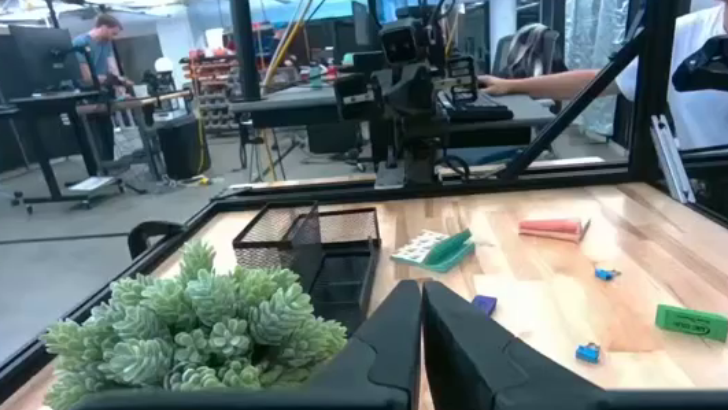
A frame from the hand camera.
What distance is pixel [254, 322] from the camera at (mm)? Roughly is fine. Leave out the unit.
226
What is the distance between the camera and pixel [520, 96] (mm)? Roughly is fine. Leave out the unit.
1239
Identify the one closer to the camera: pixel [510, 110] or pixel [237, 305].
pixel [237, 305]
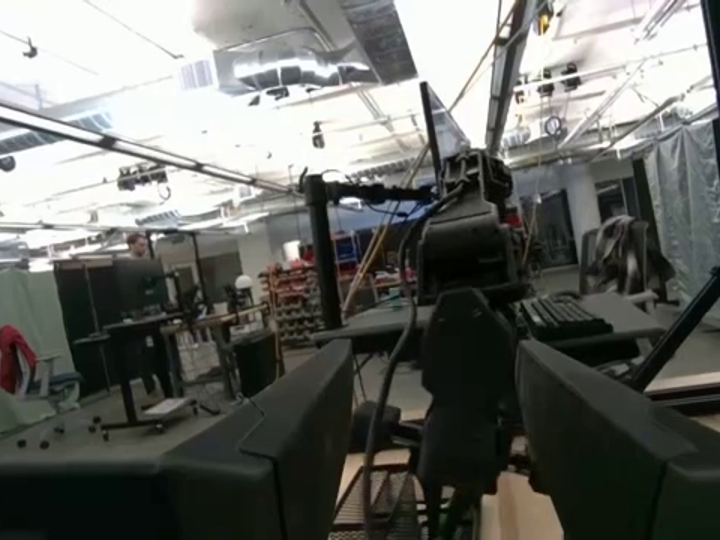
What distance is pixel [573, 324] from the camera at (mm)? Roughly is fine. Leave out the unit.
1007
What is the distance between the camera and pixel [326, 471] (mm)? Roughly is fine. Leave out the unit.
82
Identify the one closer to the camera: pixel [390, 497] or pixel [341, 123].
pixel [390, 497]
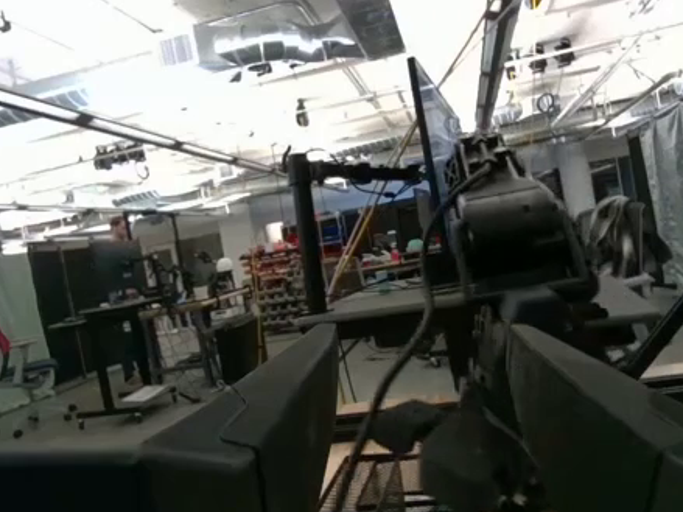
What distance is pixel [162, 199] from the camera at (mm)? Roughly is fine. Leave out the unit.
5314
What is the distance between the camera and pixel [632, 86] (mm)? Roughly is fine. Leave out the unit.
4556
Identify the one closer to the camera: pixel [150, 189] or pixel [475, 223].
pixel [475, 223]
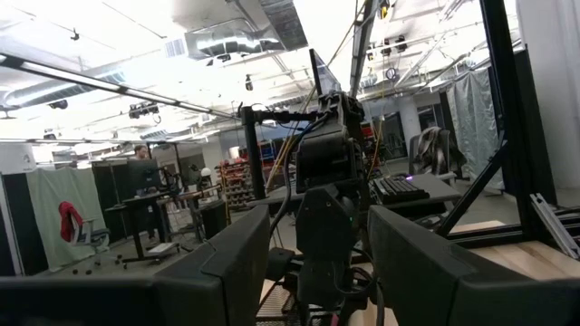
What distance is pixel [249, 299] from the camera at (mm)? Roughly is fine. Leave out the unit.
79
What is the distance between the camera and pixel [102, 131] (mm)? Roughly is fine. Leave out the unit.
4970
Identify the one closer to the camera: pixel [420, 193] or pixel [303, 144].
pixel [303, 144]
